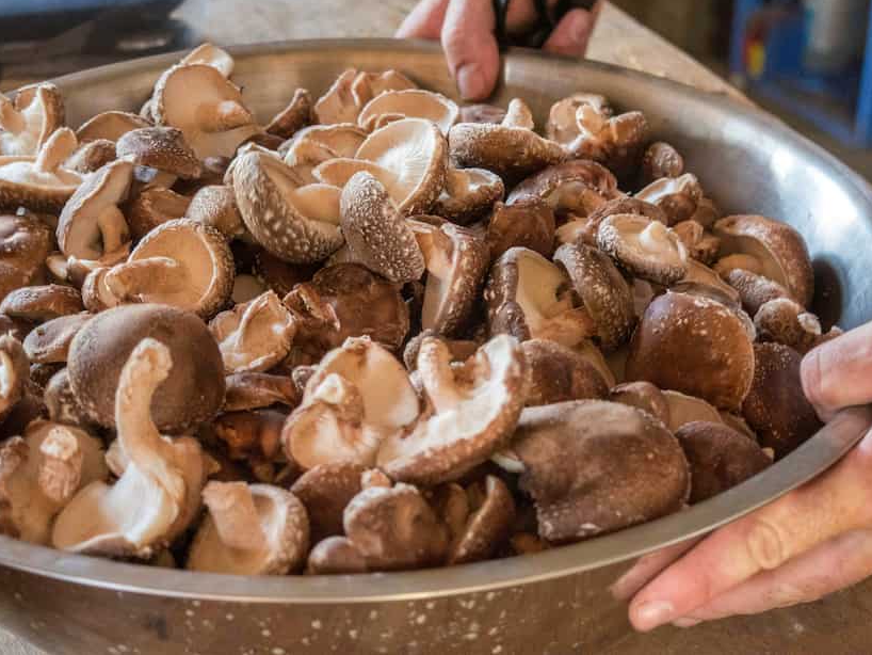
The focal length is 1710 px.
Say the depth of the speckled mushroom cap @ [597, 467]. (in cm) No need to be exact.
59
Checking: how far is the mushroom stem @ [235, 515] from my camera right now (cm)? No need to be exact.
59
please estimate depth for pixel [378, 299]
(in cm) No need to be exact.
68
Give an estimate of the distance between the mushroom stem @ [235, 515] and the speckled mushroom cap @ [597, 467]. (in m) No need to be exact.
0.13
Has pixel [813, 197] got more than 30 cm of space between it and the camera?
Yes.
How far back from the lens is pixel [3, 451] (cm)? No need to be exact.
61
